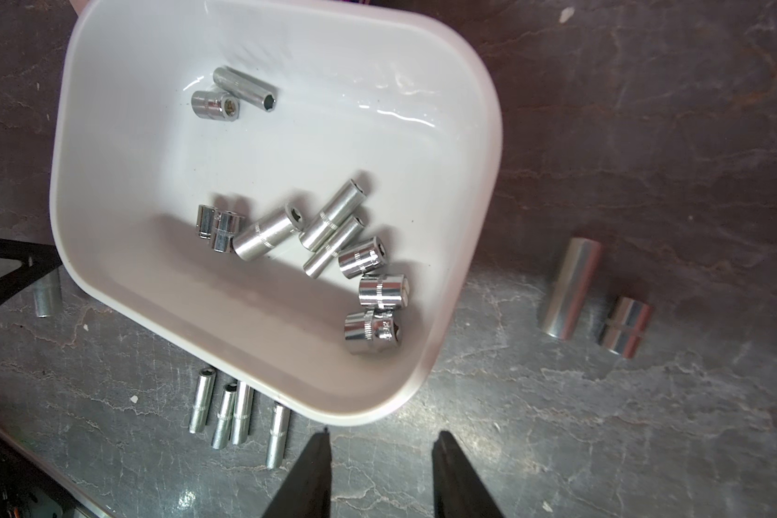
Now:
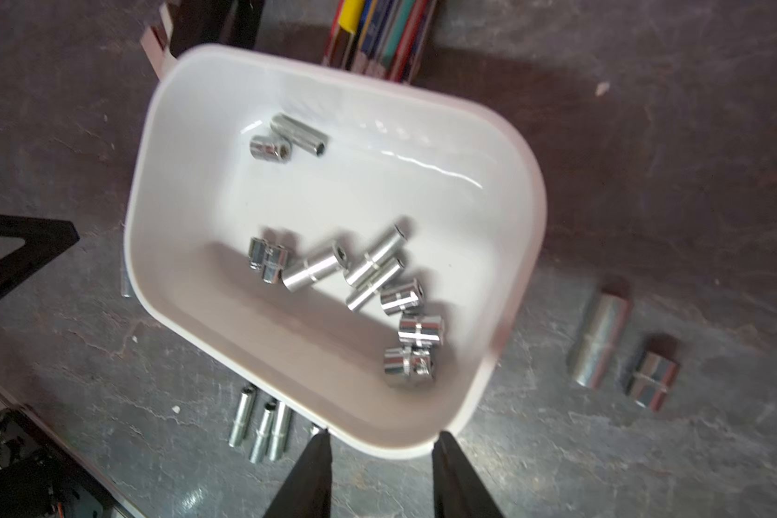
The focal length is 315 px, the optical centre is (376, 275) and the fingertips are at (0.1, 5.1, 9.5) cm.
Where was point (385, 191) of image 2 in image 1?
[342, 145]
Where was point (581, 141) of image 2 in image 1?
[546, 74]
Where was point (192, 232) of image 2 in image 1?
[135, 205]
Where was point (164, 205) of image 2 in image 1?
[98, 173]
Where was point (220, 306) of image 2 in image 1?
[171, 282]
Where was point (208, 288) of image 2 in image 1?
[158, 265]
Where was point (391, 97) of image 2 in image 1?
[333, 17]
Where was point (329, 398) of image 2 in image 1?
[292, 373]
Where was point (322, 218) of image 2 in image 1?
[278, 181]
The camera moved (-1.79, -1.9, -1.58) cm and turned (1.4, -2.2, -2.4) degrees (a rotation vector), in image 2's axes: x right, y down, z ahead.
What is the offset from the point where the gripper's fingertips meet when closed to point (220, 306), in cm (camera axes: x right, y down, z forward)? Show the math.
Same point in image 1: (171, 282)
Lens distortion: small
Without the rotation = (171, 282) rotated by (-1.4, 2.2, 2.4) degrees = (187, 281)
Shift in x = 187 - 220 = -33 px
Pixels from centre = 187 - 376 = -189 px
Depth = (focal length * move right - pixels from centre * move ahead) / shift = (315 * (-1.79) - (-189) * (-1.58)) / (-33) = (-563.85 - 298.62) / (-33) = -862.47 / (-33) = 26.1 cm
Right of the camera: about -13.0 cm
Down from the camera: about 2.4 cm
Offset = (right, down, depth) - fingertips = (-13.0, 2.4, 26.1) - (0.1, 5.1, 9.5) = (-13.1, -2.7, 16.6) cm
Is that point where the fingertips would close? no
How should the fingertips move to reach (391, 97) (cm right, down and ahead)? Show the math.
Same point in image 1: (333, 17)
Lens distortion: small
Without the rotation = (333, 17) rotated by (-1.4, 2.2, 2.4) degrees = (356, 29)
Shift in y = 29 - 97 = -68 px
Pixels from centre = 29 - 275 = -246 px
Depth = (focal length * move down - pixels from centre * move ahead) / shift = (315 * (-1.9) - (-246) * (-1.58)) / (-68) = (-598.5 - 388.68) / (-68) = -987.18 / (-68) = 14.5 cm
Right of the camera: about 0.7 cm
Down from the camera: about -7.7 cm
Offset = (right, down, depth) - fingertips = (0.7, -7.7, 14.5) - (0.1, 5.1, 9.5) = (0.6, -12.8, 5.0) cm
Is that point where the fingertips would close? no
